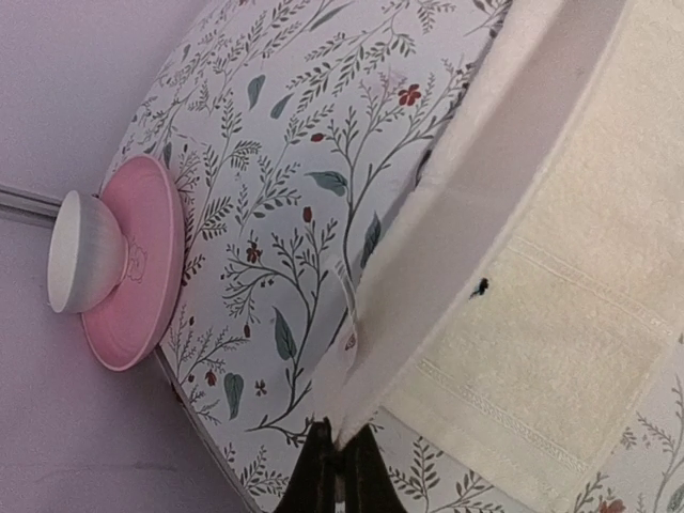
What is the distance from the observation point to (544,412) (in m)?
0.133

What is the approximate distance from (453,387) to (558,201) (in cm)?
9.9

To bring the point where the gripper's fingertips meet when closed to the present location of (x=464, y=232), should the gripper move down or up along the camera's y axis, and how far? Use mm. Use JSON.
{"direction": "up", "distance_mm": 61}

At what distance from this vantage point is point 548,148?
5.70 inches

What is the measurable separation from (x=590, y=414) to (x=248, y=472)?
0.684ft

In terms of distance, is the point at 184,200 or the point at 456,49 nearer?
the point at 456,49

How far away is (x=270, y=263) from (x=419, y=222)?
9.7cm

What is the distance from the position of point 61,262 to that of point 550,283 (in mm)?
422

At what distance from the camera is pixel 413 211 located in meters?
0.183

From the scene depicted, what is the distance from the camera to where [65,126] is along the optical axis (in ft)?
1.145

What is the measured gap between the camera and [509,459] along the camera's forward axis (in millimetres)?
137

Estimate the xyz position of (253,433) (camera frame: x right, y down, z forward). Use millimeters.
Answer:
(-56, 118, 214)

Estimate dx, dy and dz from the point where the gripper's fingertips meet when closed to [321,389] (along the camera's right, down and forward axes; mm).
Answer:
(-10, 21, 90)

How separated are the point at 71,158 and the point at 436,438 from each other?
1.653 ft

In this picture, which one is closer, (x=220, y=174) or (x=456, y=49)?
(x=456, y=49)

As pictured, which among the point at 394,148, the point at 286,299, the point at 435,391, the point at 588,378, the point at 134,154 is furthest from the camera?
the point at 134,154

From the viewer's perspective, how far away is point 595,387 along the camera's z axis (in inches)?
4.85

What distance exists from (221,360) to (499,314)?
182 mm

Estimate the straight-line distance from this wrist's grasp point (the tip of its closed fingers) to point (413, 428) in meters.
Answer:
0.086

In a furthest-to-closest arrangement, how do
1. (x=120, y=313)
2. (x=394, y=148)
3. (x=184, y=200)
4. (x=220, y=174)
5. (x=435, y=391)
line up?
(x=120, y=313) > (x=184, y=200) > (x=220, y=174) > (x=394, y=148) > (x=435, y=391)

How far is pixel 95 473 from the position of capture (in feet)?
0.662

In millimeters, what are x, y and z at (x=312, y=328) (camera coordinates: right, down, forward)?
(-15, 43, 203)

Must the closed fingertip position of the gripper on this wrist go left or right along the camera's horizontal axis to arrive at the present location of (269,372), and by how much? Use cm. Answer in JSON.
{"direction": "left", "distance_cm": 4.3}

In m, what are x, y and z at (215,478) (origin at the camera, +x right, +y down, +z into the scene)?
(-0.112, 0.205, 0.274)

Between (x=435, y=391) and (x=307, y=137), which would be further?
(x=307, y=137)

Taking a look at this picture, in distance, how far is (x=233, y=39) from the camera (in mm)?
300

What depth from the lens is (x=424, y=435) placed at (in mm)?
160
